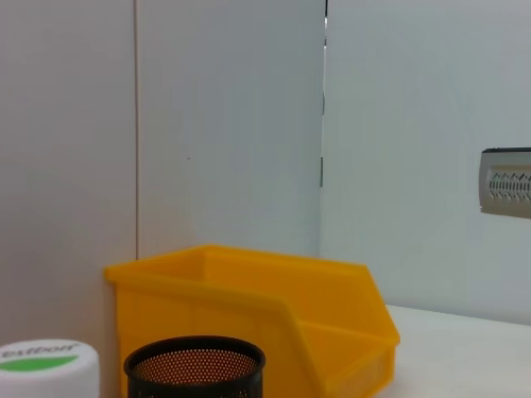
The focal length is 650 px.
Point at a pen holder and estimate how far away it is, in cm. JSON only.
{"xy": [194, 391], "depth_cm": 34.8}
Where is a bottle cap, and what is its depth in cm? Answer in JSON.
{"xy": [36, 383], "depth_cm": 16.2}
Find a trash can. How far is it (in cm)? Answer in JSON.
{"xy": [268, 311], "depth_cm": 46.5}
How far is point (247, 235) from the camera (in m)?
0.756
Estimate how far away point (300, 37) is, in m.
0.834
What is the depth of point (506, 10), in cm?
80.2
